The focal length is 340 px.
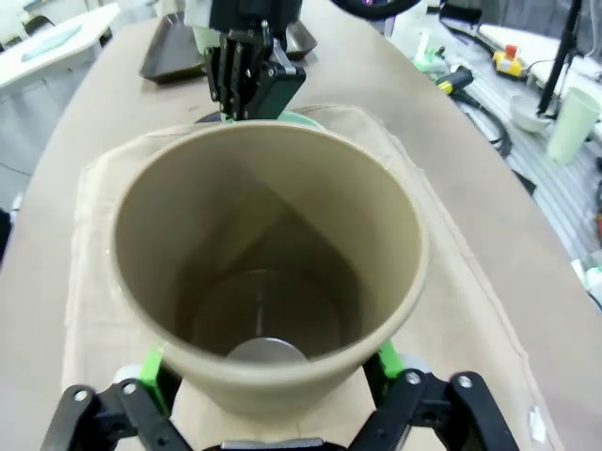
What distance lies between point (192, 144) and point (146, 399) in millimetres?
84

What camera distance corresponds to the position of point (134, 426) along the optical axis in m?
0.074

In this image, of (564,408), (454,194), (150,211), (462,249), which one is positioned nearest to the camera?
(150,211)

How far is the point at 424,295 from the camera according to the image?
250mm

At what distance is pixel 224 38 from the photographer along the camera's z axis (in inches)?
10.01

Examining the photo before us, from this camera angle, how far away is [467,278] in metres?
0.263

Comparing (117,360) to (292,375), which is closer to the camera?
(292,375)

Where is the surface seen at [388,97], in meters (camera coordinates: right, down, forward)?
(0.129, -0.186, 0.431)

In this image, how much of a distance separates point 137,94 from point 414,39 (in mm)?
679

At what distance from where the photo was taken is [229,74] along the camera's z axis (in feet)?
0.869

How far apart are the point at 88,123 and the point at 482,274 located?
53.6 centimetres

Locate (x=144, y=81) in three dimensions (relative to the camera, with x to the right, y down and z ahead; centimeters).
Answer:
(-24.9, -25.2, 49.2)

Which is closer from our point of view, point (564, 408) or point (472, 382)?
point (472, 382)

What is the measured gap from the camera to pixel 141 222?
0.102m

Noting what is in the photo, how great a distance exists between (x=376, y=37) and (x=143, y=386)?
675mm

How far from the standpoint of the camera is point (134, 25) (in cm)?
72.0

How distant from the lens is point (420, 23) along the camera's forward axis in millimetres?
703

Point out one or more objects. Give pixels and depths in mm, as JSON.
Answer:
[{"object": "tan cup", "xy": [268, 272], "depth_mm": 175}]
